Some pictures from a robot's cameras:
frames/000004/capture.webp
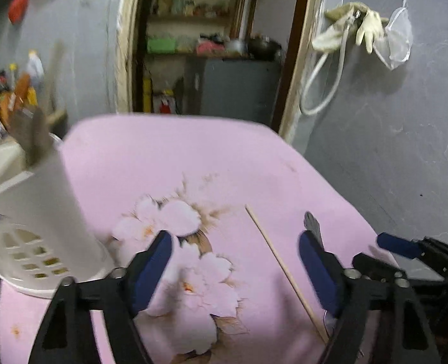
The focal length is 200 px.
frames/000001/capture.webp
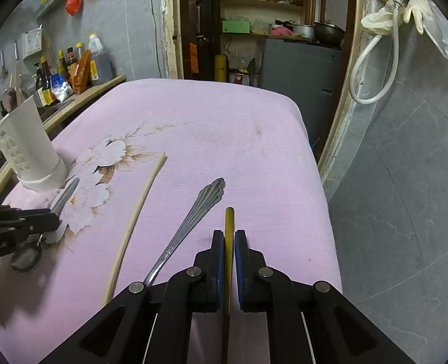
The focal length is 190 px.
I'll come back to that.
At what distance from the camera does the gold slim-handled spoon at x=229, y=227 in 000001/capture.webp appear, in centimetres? About 13.2cm.
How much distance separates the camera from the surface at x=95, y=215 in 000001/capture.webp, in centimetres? About 14.9cm.
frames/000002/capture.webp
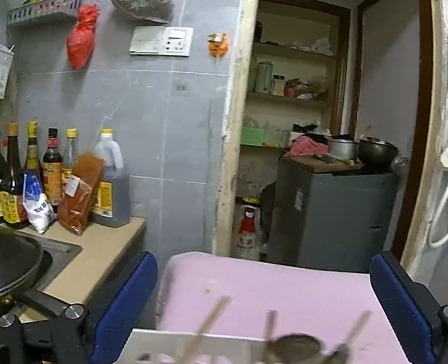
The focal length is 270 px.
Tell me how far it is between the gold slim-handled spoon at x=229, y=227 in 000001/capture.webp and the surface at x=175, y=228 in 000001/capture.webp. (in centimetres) About 4.3cm.
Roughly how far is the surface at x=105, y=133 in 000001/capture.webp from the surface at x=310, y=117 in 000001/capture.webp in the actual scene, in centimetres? About 111.1cm.
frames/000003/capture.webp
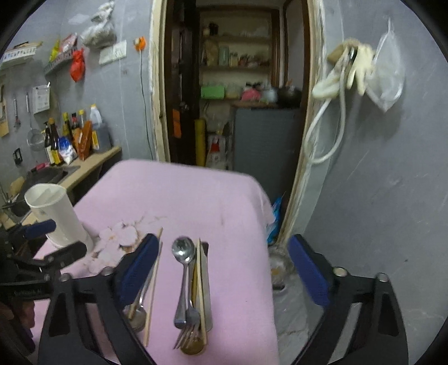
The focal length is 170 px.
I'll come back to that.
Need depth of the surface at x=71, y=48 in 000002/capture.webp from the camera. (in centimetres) About 60.2cm.
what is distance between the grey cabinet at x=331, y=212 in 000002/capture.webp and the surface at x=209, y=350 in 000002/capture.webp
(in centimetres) About 106.3cm.
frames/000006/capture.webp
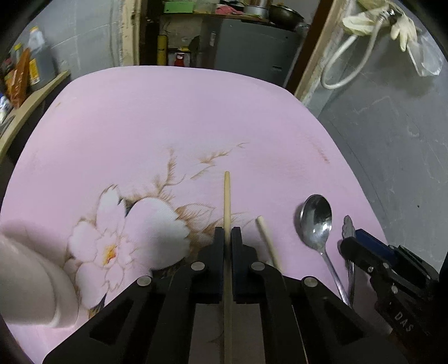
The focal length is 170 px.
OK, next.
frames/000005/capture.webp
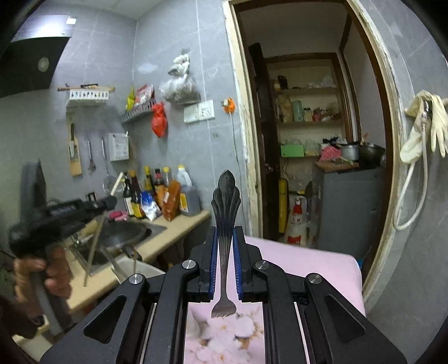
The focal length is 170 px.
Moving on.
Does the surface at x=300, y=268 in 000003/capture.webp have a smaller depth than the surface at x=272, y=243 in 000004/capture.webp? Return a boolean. True
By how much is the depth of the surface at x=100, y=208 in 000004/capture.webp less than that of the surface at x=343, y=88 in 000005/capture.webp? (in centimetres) 106.6cm.
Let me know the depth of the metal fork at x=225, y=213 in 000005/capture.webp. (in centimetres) About 12.1cm.
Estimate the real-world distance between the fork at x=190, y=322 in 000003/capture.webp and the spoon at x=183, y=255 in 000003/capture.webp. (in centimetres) About 11.4cm.
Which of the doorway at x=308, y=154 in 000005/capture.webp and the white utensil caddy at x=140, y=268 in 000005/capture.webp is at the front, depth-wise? The white utensil caddy.
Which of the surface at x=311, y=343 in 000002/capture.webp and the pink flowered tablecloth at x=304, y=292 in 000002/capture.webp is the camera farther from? The pink flowered tablecloth at x=304, y=292 in 000002/capture.webp.
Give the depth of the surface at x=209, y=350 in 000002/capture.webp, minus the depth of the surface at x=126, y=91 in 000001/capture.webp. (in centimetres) -15.9cm.
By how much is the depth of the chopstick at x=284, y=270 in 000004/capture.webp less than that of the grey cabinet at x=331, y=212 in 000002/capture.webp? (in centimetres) 97.9cm.
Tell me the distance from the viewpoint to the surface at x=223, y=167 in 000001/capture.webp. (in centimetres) About 18.7cm.
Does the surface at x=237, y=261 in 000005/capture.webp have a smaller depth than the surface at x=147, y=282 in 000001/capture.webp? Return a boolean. True
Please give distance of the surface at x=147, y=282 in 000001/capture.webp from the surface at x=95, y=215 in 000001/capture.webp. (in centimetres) About 9.3cm.
